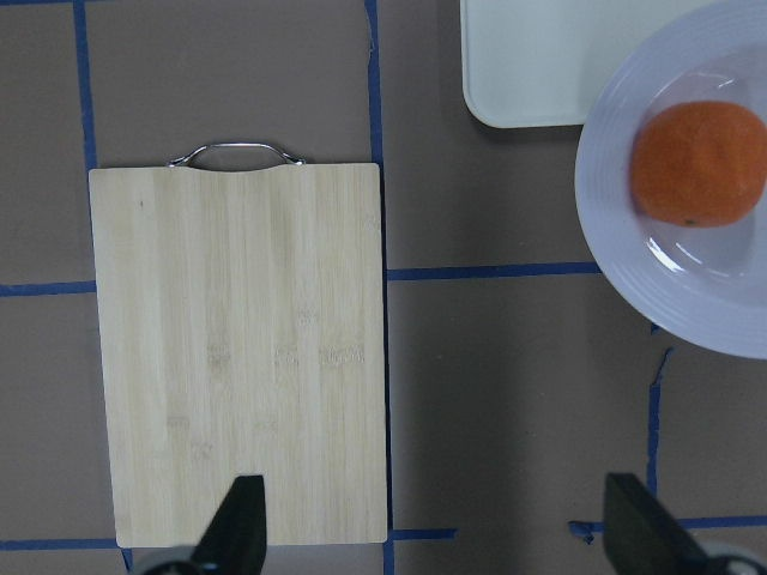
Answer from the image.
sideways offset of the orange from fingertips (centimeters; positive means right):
19.1
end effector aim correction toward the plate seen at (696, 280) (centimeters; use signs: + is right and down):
[22.0, -3.4]
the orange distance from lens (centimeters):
36.4
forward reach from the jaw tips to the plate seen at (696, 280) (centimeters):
26.6
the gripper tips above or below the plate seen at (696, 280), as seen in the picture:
below
